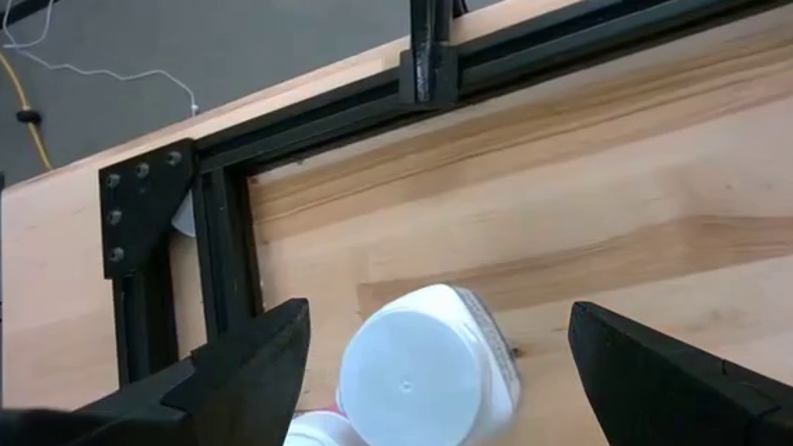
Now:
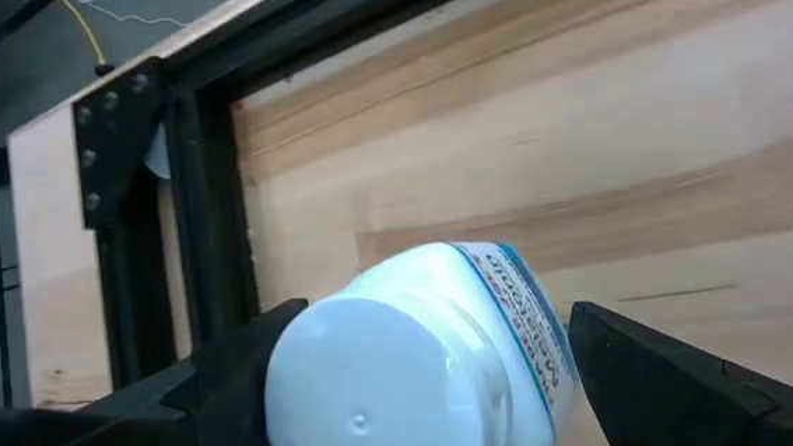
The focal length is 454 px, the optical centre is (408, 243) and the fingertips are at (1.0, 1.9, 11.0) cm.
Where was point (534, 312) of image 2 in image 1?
[495, 334]
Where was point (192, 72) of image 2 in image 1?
[220, 152]
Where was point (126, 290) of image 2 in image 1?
[144, 331]
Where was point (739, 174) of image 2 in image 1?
[618, 247]
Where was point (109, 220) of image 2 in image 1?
[131, 270]
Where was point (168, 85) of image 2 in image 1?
[198, 161]
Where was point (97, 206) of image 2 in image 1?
[120, 258]
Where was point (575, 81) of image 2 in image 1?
[518, 180]
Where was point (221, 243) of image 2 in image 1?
[243, 289]
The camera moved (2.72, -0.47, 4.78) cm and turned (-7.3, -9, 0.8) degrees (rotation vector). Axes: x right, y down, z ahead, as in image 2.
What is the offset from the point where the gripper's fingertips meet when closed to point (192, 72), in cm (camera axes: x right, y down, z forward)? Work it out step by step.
Match in image 1: (220, 152)
Lens distortion: small
Corrected for the turn = (220, 152) rotated by (7.3, 9, -0.8) degrees = (293, 98)
Parallax in x = 293 - 192 = 101 px
Pixels from centre = 293 - 408 = -115 px
Depth = (focal length × move right - pixels from centre × move ahead) / parallax = (454 × 2.72 - (-115) × 4.78) / 101 = (1234.88 - (-549.7)) / 101 = 1784.58 / 101 = 17.7 cm
Right of the camera = (x - centre x) × depth / focal length = (192 - 408) × 17.7 / 454 = -8.4 cm
Down from the camera = (y - centre y) × depth / focal length = (72 - 243) × 17.7 / 454 = -6.7 cm
Offset = (right, down, depth) - fingertips = (-8.4, -6.7, 17.7) - (1.0, 1.9, 11.0) = (-9.4, -8.6, 6.7) cm
Would the fingertips close on that exact spot? no
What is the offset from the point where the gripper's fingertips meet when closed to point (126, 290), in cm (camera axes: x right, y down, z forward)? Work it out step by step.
Match in image 1: (144, 331)
Lens distortion: small
Corrected for the turn = (144, 331) rotated by (7.3, 9, -0.8) degrees = (236, 271)
Parallax in x = 236 - 126 = 110 px
Pixels from centre = 236 - 408 = -172 px
Depth = (focal length × move right - pixels from centre × move ahead) / parallax = (454 × 2.72 - (-172) × 4.78) / 110 = (1234.88 - (-822.16)) / 110 = 2057.04 / 110 = 18.7 cm
Right of the camera = (x - centre x) × depth / focal length = (126 - 408) × 18.7 / 454 = -11.6 cm
Down from the camera = (y - centre y) × depth / focal length = (290 - 243) × 18.7 / 454 = 1.9 cm
Offset = (right, down, depth) - fingertips = (-11.6, 1.9, 18.7) - (1.0, 1.9, 11.0) = (-12.6, 0.0, 7.7) cm
Would the fingertips close on that exact spot? no
